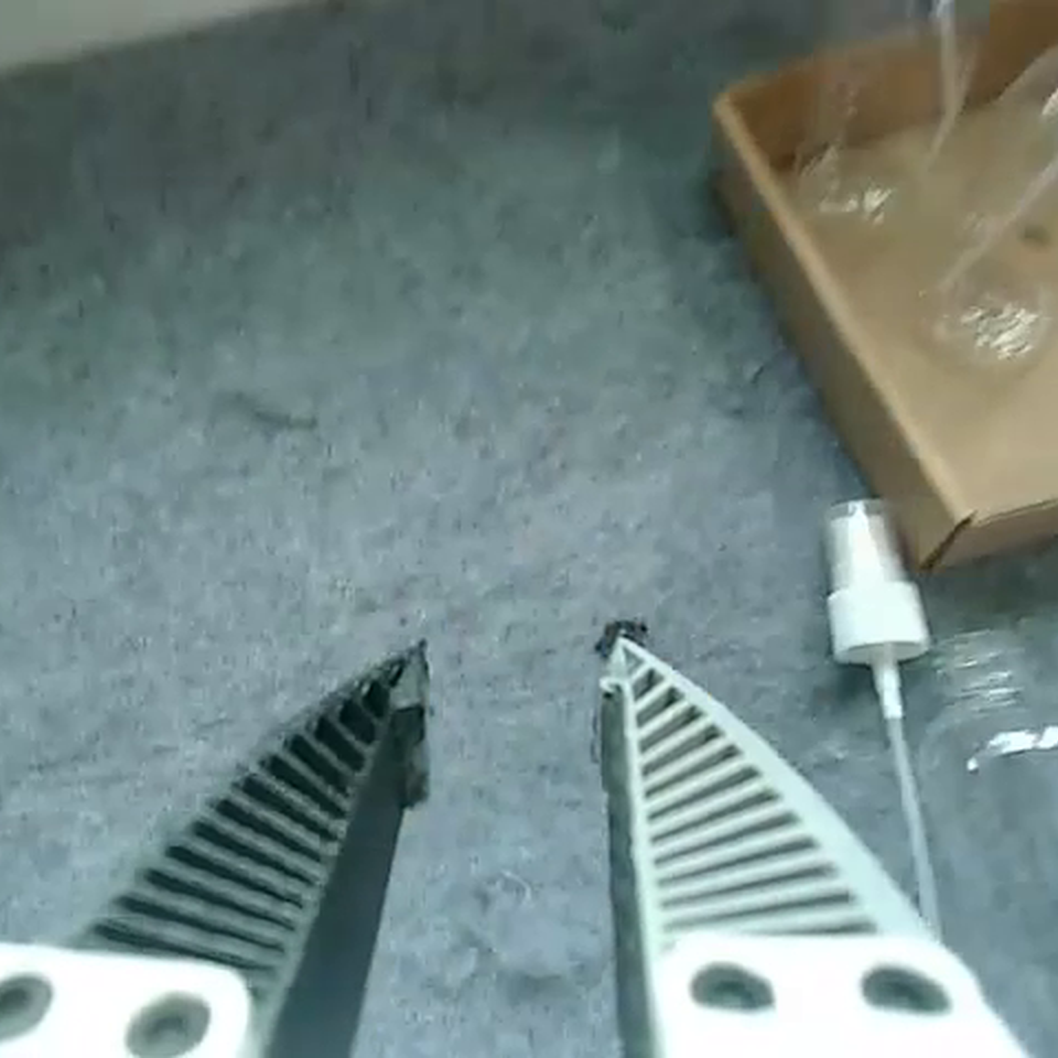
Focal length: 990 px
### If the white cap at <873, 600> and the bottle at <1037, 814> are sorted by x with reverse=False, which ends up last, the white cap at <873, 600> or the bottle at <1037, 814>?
the bottle

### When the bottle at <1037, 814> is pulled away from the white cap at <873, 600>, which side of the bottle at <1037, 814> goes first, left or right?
right

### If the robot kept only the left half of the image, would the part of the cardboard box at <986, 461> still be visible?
no

